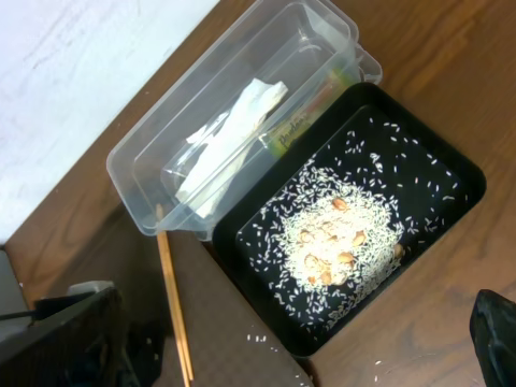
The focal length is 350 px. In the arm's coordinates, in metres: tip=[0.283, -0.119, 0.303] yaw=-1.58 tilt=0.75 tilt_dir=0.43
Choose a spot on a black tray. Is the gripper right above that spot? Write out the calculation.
Black tray: at (432, 166)
Spot straight below the gripper: (401, 286)
Error right in the image ≈ 0.042 m
Error up in the image ≈ 0.129 m
Image right, in the arm's axes = (cos(yaw), sin(yaw)) = (cos(-1.58), sin(-1.58)) = (-0.009, -1.000)
Image up, in the arm's axes = (-sin(yaw), cos(yaw)) = (1.000, -0.009)
Move = error right × image right + error up × image up = 0.042 × (-0.009, -1.000) + 0.129 × (1.000, -0.009) = (0.129, -0.043) m
Target = tip + move = (0.283, -0.119) + (0.129, -0.043) = (0.412, -0.162) m
Length of the move = √(0.129² + (-0.043)²) = 0.136 m
Lined up (within 0.02 m)? 0.136 ≥ 0.02, so no
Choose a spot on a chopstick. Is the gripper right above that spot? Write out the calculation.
Chopstick: at (182, 353)
Spot straight below the gripper: (401, 286)
Error right in the image ≈ -0.279 m
Error up in the image ≈ -0.090 m
Image right, in the arm's axes = (cos(yaw), sin(yaw)) = (cos(-1.58), sin(-1.58)) = (-0.009, -1.000)
Image up, in the arm's axes = (-sin(yaw), cos(yaw)) = (1.000, -0.009)
Move = error right × image right + error up × image up = -0.279 × (-0.009, -1.000) + (-0.090) × (1.000, -0.009) = (-0.087, 0.280) m
Target = tip + move = (0.283, -0.119) + (-0.087, 0.280) = (0.196, 0.161) m
Length of the move = √((-0.087)² + 0.280²) = 0.293 m
Lined up (within 0.02 m)? 0.293 ≥ 0.02, so no
